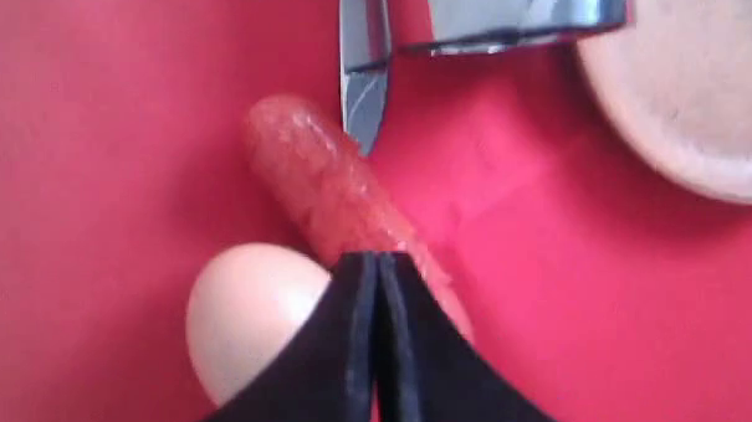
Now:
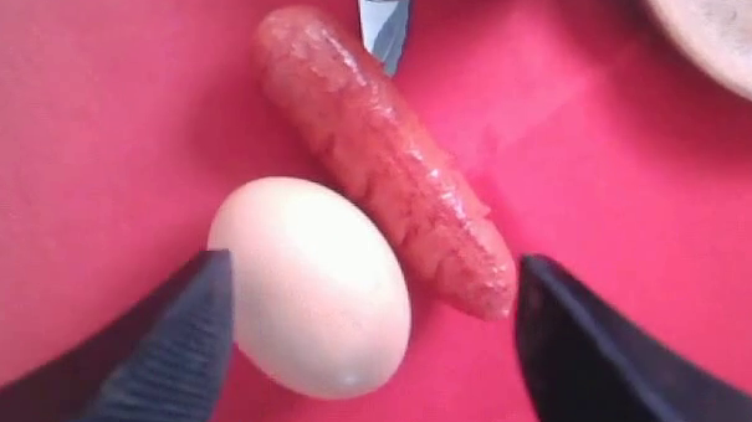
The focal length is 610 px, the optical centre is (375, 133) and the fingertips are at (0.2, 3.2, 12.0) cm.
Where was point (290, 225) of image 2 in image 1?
[268, 292]
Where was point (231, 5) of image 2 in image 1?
[225, 86]
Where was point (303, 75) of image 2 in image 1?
[288, 156]
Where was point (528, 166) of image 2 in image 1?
[488, 239]
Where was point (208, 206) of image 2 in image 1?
[191, 266]
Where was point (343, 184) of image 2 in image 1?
[318, 251]
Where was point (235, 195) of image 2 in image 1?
[219, 261]
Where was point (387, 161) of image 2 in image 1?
[359, 234]
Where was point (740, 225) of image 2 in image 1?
[678, 296]
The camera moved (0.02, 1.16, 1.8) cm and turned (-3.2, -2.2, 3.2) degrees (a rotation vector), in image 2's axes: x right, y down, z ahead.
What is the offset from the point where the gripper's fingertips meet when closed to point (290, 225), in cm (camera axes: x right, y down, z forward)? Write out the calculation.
In image 1: (268, 292)
Lens distortion: small
Corrected for the turn = (268, 292) rotated by (3.2, 2.2, -3.2) degrees = (301, 260)
Parallax in y = 260 - 225 = 35 px
Pixels from centre = 260 - 133 = 127 px
Depth = (focal length * move down - pixels from centre * move ahead) / parallax = (610 * 1.16 - 127 * 1.8) / 35 = (707.6 - 228.6) / 35 = 479 / 35 = 13.7 cm
Right of the camera = (x - centre x) * depth / focal length = (290 - 375) * 13.7 / 610 = -1.9 cm
Down from the camera = (y - centre y) * depth / focal length = (225 - 133) * 13.7 / 610 = 2.1 cm
From the fingertips = (right, down, depth) - fingertips = (-1.9, 2.1, 13.7) - (0.2, 3.2, 12.0) = (-2.1, -1.1, 1.7) cm
Between the fingers? no
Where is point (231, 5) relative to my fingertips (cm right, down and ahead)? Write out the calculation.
In image 1: (225, 86)
Lens distortion: small
Corrected for the turn = (225, 86) rotated by (3.2, 2.2, -3.2) degrees = (246, 60)
Parallax in y = 60 - 5 = 55 px
Pixels from centre = 60 - 133 = -73 px
Depth = (focal length * move down - pixels from centre * move ahead) / parallax = (610 * 1.16 - (-73) * 1.8) / 55 = (707.6 - (-131.4)) / 55 = 839 / 55 = 15.3 cm
Right of the camera = (x - centre x) * depth / focal length = (231 - 375) * 15.3 / 610 = -3.6 cm
Down from the camera = (y - centre y) * depth / focal length = (5 - 133) * 15.3 / 610 = -3.2 cm
From the fingertips = (right, down, depth) - fingertips = (-3.6, -3.2, 15.3) - (0.2, 3.2, 12.0) = (-3.8, -6.4, 3.3) cm
Between the fingers? no
